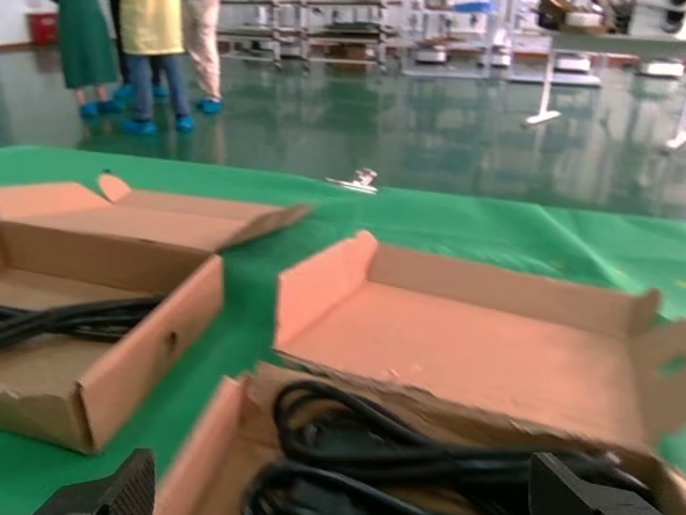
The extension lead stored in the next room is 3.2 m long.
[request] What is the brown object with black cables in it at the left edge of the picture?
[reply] An open cardboard box
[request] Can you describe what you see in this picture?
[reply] Open cardboard boxes holding black cables sit on a green-covered surface, with people in blue shoe covers standing on a shiny green floor in the background.
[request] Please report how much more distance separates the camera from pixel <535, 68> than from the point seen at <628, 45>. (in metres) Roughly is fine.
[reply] 1.8 m
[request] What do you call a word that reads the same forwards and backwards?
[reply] A word that reads the same in both directions is called a palindrome.
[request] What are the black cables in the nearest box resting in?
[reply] They are resting in an open cardboard box.
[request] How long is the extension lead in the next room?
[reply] 3.2 m
